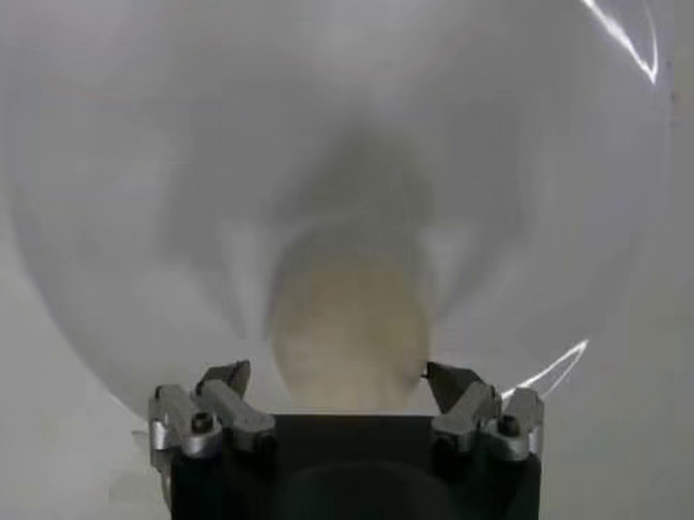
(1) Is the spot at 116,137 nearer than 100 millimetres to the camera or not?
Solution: No
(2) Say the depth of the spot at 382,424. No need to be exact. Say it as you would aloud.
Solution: One hundred sixty-one millimetres
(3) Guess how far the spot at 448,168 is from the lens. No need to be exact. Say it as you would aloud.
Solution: Two hundred forty-two millimetres
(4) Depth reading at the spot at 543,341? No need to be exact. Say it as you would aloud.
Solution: Two hundred sixty-five millimetres
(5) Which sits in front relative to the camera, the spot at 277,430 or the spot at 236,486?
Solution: The spot at 236,486
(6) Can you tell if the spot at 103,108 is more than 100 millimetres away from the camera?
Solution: Yes
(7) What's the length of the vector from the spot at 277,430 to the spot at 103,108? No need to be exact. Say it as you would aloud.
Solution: One hundred sixty-nine millimetres
